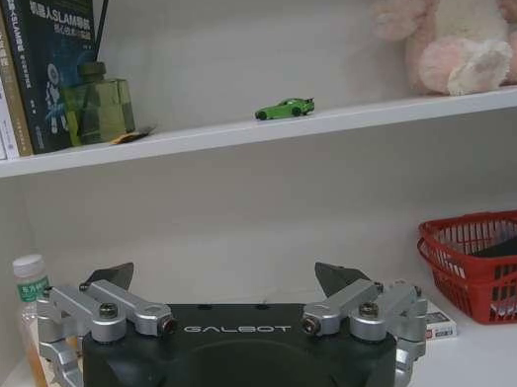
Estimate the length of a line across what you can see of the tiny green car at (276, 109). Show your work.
True size ≈ 7.9 cm
Opposite edges: (256, 113), (313, 104)
Apparent size = √((313 - 256)² + (113 - 104)²) = 58 px
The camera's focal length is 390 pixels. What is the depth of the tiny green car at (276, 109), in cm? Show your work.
Depth = focal length × true size / apparent size = 390 × 7.9 / 58 = 53.1 cm
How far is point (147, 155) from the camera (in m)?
0.467
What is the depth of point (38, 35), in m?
0.523
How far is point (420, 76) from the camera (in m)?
0.537
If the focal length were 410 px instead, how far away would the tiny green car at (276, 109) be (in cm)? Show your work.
Depth = focal length × true size / apparent size = 410 × 7.9 / 58 = 55.8 cm
